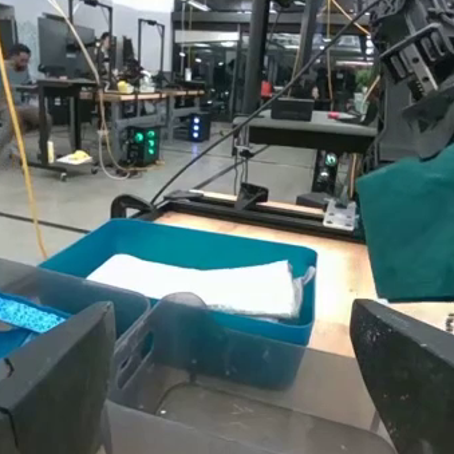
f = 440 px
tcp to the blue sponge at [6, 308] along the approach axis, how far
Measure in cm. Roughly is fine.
around 16cm

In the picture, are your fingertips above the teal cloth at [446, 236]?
no

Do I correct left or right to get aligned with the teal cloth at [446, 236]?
right

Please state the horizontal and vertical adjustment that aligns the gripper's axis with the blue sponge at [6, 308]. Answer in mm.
133mm to the left and 87mm down

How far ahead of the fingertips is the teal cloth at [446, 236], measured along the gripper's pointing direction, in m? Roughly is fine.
around 0.21m

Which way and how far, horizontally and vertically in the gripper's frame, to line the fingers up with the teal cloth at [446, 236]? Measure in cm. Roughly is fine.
18cm to the right and 5cm down

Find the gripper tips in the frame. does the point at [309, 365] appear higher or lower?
lower

